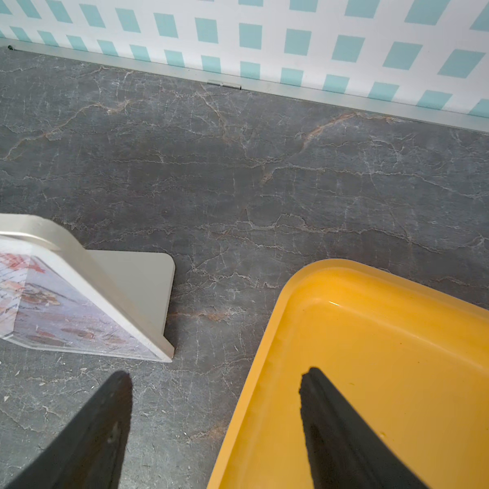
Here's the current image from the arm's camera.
depth of the yellow tray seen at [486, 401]:
0.24 meters
end effector lateral offset to the yellow tray:
0.24 meters right
